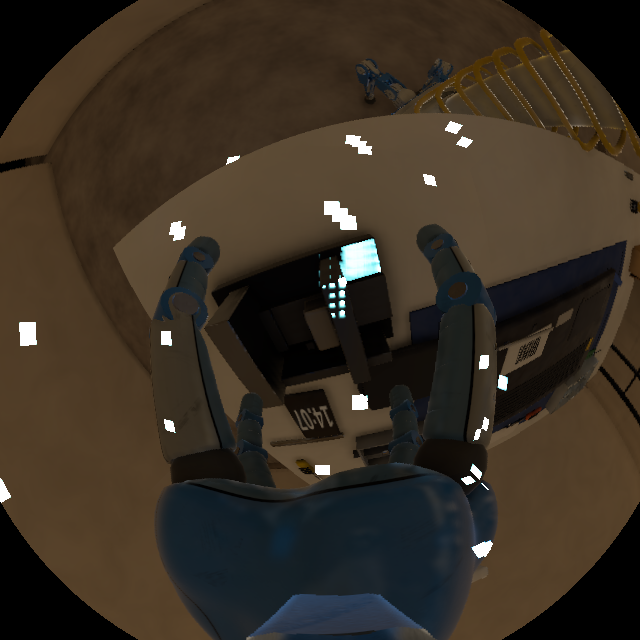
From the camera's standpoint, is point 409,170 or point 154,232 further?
point 154,232

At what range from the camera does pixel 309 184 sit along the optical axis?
205 mm

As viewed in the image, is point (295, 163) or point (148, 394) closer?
point (295, 163)

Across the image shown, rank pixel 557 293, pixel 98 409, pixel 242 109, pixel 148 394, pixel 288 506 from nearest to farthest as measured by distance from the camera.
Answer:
pixel 288 506
pixel 557 293
pixel 242 109
pixel 98 409
pixel 148 394

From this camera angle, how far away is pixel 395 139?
0.175 metres

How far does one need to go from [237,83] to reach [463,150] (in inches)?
41.27

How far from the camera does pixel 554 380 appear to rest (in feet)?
1.268

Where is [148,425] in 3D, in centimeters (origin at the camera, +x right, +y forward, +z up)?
(-131.9, 120.9, -81.1)

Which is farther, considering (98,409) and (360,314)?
(98,409)

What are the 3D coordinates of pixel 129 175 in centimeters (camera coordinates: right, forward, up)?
(-100.3, 67.5, 76.0)

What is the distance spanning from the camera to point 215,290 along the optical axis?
0.805 feet

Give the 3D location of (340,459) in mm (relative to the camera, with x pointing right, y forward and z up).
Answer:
(57, 534, -390)

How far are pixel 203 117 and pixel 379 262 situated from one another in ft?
3.577

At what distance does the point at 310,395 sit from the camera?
14.27 inches

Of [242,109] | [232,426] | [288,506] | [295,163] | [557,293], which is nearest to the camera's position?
[288,506]

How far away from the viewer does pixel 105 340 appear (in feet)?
3.451

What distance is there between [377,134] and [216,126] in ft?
3.111

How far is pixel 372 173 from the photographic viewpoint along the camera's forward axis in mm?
198

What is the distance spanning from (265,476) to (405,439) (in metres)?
0.082

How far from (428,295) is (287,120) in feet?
3.029

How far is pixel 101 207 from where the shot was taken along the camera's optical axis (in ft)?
2.384

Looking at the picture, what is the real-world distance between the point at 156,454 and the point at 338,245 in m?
1.939

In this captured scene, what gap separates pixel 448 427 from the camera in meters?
0.039
